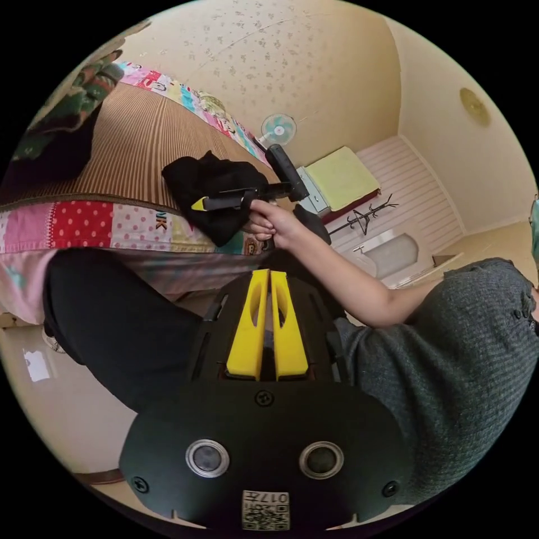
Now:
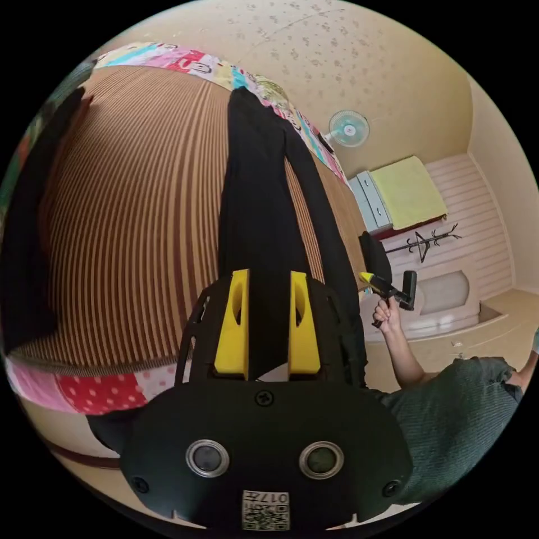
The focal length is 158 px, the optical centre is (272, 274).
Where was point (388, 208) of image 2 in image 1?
[325, 194]
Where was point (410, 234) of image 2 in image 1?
[349, 213]
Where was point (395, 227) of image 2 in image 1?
[333, 209]
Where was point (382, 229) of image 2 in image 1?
[321, 213]
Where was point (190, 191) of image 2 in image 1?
[159, 152]
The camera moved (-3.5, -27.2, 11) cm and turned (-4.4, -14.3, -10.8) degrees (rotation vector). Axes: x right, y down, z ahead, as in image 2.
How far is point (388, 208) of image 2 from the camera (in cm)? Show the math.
Same point in image 1: (325, 194)
Lens distortion: too large to triangulate
Estimated depth ~ 174.5 cm
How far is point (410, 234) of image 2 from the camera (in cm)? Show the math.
Same point in image 1: (349, 213)
Lens distortion: too large to triangulate
Estimated depth ~ 179.7 cm
